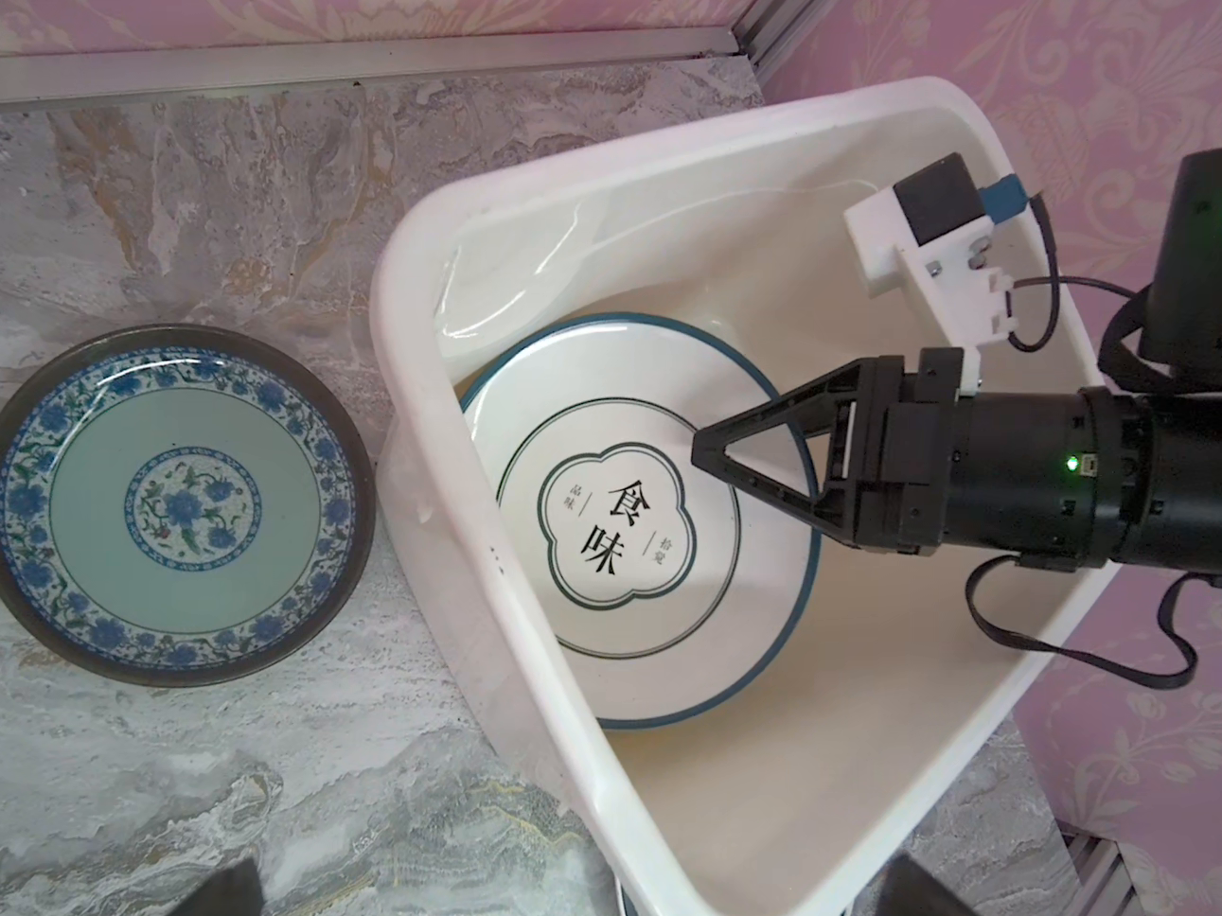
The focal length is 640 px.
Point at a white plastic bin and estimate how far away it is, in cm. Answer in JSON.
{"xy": [749, 813], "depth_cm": 23.6}
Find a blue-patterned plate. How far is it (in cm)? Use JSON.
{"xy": [174, 478], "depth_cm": 29.1}
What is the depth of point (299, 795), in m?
0.29
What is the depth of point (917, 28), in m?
0.47
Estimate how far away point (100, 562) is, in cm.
27.3
